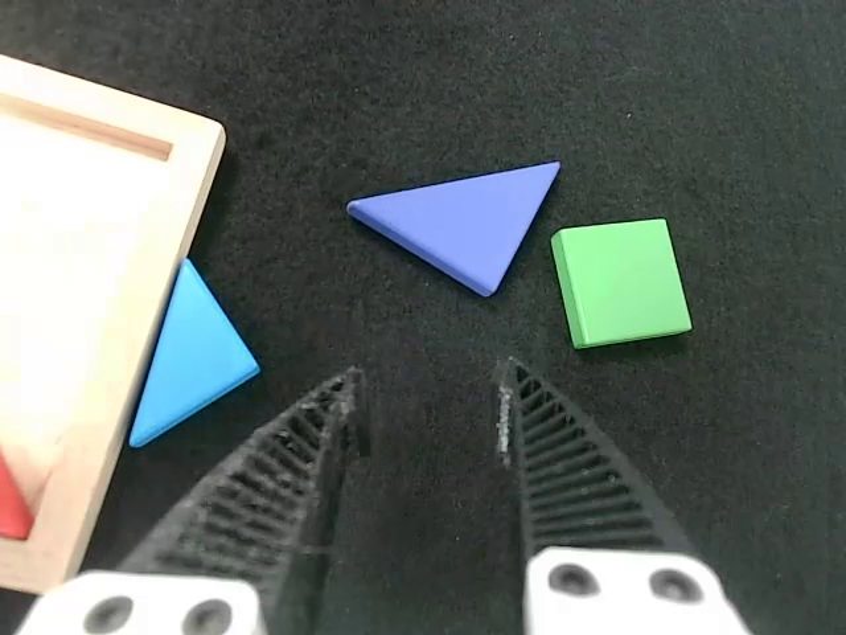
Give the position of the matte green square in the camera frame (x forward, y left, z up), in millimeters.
176, -60, 8

